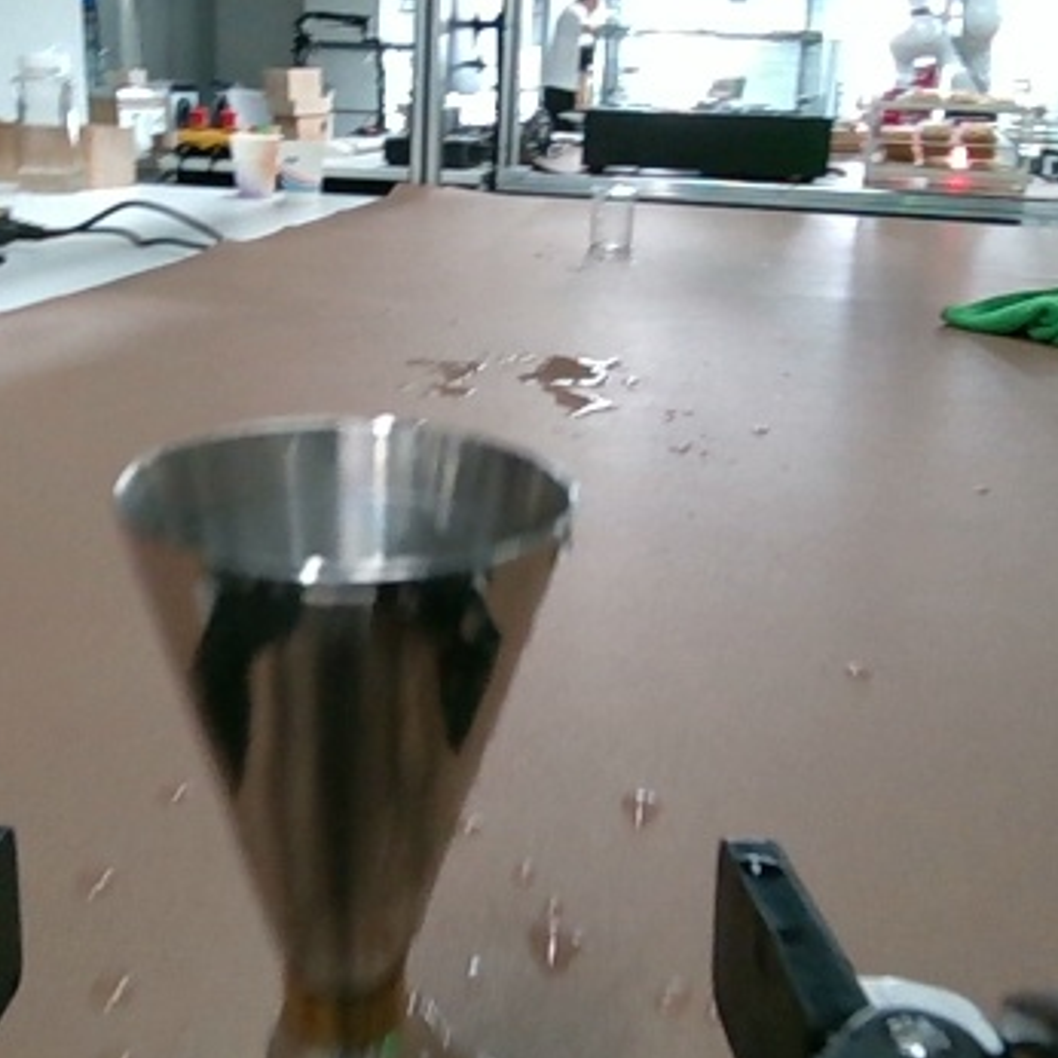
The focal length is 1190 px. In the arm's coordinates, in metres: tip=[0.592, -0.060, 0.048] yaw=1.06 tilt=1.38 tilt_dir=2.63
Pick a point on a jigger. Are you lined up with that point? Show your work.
Jigger: at (288, 603)
Where the gripper would land if it went straight down: (369, 947)
Gap right in the image ≈ -0.007 m
Gap up in the image ≈ -0.021 m (as if seen from straight overhead; perspective puts the point's pixel above the landing spot)
Image right, in the arm's axes = (cos(yaw), sin(yaw)) = (cos(1.06), sin(1.06)) = (0.489, 0.872)
Image up, in the arm's axes = (-sin(yaw), cos(yaw)) = (-0.872, 0.489)
Move = gap right * image right + gap up * image up = -0.007 * (0.489, 0.872) + (-0.021) * (-0.872, 0.489) = (0.015, -0.016) m
Target = tip + move = (0.592, -0.060) + (0.015, -0.016) = (0.607, -0.076) m
Distance to move = sqrt(0.015^2 + (-0.016)^2) = 0.022 m
Lined up (within 0.02 m)? 0.022 >= 0.02, so no
